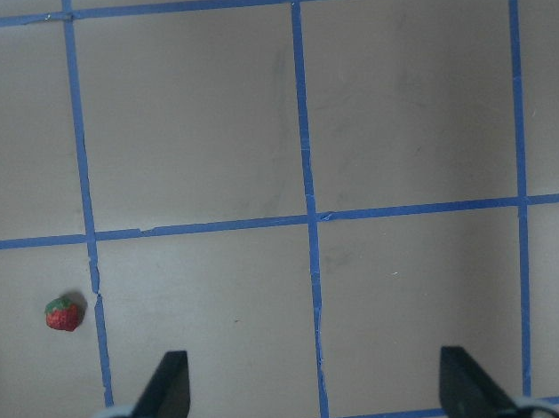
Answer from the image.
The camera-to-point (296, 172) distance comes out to 451 mm.
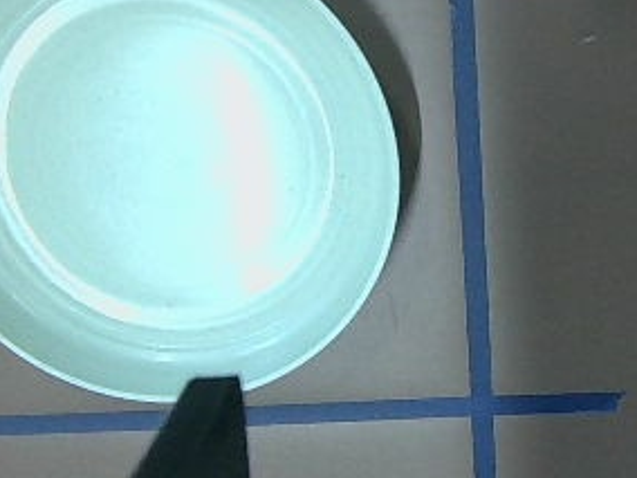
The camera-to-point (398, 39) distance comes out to 420 mm.
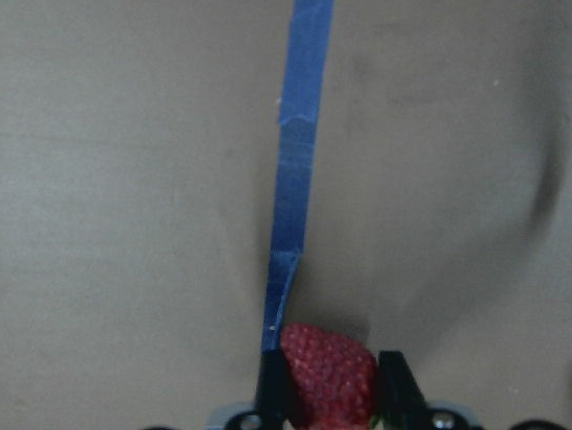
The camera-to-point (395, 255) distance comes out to 147 mm.
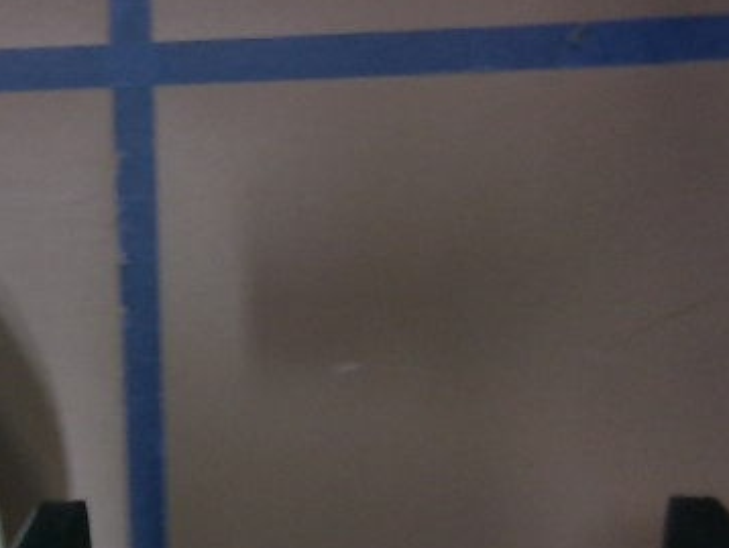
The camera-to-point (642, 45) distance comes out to 215 mm.
